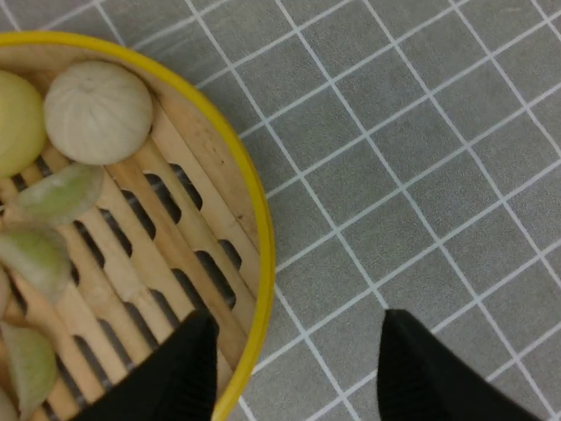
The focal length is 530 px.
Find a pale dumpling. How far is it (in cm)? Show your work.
Pixel: (57, 196)
Opposite edges: (23, 219), (103, 174)
Apparent size = √((103 - 23)² + (219 - 174)²) = 92 px
Physical size ≈ 4.3 cm
Depth = focal length · physical size / apparent size = 530 · 4.3 / 92 = 24.8 cm
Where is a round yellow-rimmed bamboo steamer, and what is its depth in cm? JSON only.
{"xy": [215, 169], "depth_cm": 26.8}
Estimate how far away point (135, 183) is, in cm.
27.3
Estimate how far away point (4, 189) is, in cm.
26.4
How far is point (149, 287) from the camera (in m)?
0.265
